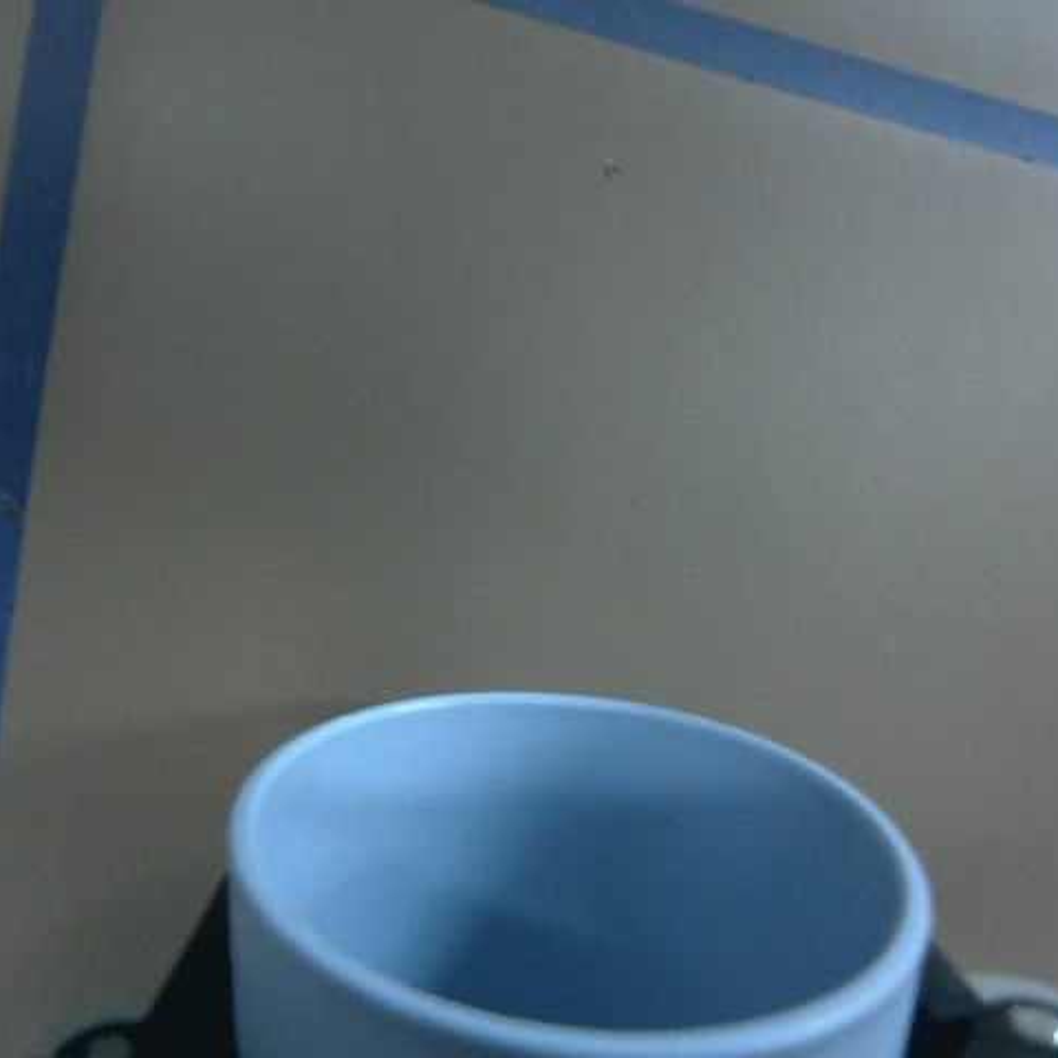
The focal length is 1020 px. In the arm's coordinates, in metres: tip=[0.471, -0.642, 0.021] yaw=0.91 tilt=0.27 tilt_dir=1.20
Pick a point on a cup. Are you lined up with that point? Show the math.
Cup: at (481, 876)
Going straight down, the gripper lands at: (534, 901)
Gap right in the picture ≈ -0.009 m
Gap up in the picture ≈ 0.006 m
Picture right, in the arm's axes = (cos(yaw), sin(yaw)) = (cos(0.91), sin(0.91)) = (0.614, 0.790)
Picture up, in the arm's axes = (-sin(yaw), cos(yaw)) = (-0.790, 0.614)
Move = gap right · picture right + gap up · picture up = -0.009 · (0.614, 0.790) + 0.006 · (-0.790, 0.614) = (-0.010, -0.003) m
Goal = tip + move = (0.471, -0.642) + (-0.010, -0.003) = (0.461, -0.645) m
Distance to move = √((-0.010)² + (-0.003)²) = 0.010 m
Lined up (within 0.02 m)? 0.010 < 0.02, so yes
